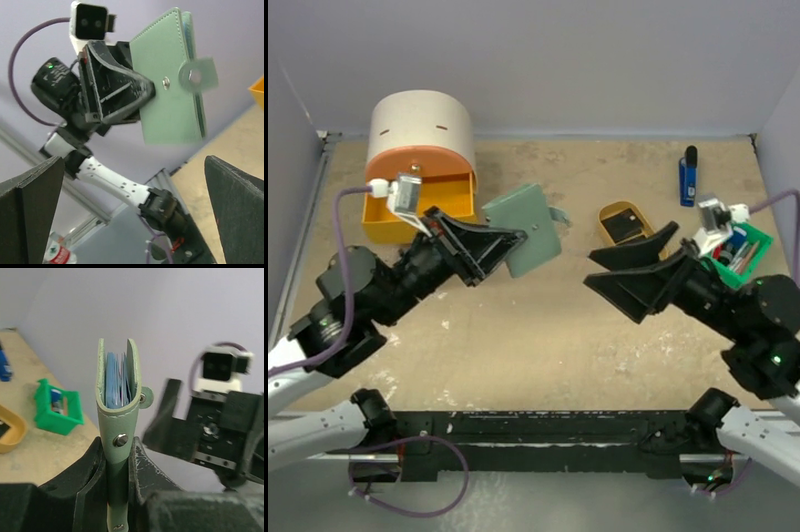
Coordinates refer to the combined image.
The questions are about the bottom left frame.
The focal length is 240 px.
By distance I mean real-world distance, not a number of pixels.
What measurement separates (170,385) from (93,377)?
57.7 cm

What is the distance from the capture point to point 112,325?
798 mm

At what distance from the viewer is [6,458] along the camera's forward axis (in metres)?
0.543

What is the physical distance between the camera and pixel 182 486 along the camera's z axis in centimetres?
83.2

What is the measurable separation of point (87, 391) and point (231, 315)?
54.0 cm

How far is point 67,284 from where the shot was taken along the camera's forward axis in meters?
0.828

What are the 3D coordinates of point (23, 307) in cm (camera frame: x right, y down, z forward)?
(-40.2, -34.2, 87.1)

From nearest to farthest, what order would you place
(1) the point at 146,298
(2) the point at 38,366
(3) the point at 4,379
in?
(3) the point at 4,379 < (1) the point at 146,298 < (2) the point at 38,366

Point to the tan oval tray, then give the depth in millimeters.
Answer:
[14,438], 580 millimeters

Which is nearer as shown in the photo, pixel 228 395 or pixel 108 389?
pixel 108 389

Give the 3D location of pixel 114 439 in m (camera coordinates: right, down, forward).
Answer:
(-0.007, 0.016, 0.099)

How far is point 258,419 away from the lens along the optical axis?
0.250 m

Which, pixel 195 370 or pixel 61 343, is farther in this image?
pixel 61 343

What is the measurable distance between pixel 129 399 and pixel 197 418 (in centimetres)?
22.8

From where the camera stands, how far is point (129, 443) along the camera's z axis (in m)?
0.102

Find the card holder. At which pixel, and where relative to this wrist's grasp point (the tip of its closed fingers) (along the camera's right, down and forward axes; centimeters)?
(118,394), offset (0.2, -2.9, -4.4)

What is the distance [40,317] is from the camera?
35.19 inches

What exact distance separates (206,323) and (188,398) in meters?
0.236

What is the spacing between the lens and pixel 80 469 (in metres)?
0.089
